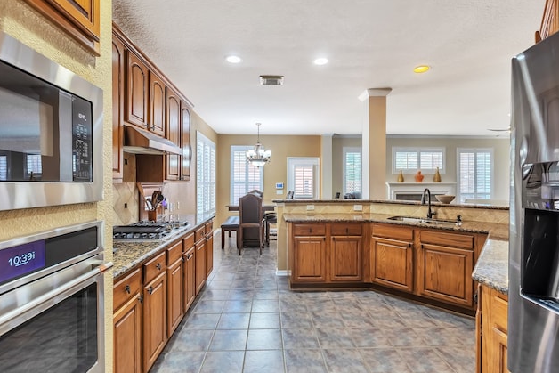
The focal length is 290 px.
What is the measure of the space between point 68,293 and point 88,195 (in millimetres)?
286

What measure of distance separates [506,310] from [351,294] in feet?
7.95

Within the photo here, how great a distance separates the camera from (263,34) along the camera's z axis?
2.48 meters

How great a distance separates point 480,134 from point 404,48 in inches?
271

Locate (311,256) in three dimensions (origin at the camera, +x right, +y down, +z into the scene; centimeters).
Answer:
(38, 86, 354)

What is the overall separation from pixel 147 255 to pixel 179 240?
26.8 inches

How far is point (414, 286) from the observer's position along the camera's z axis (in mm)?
3164

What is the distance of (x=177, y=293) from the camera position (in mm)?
2412

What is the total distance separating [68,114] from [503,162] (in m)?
10.4

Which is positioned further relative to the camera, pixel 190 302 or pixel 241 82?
pixel 241 82

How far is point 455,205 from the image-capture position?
11.1 feet

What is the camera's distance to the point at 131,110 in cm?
236

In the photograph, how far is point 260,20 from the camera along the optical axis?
2.26m

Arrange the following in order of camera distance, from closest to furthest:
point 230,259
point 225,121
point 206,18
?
point 206,18 → point 230,259 → point 225,121

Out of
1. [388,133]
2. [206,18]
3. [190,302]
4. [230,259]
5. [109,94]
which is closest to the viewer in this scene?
[109,94]

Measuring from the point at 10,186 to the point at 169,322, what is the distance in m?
1.93

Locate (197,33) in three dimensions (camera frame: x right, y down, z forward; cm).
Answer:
(-70, -130, 245)

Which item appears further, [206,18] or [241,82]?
[241,82]

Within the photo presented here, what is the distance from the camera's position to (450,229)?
9.49 ft

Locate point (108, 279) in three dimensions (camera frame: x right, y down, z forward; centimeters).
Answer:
(-62, 34, 105)

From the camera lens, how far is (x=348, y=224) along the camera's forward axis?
139 inches

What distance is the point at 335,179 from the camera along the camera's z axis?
820 cm
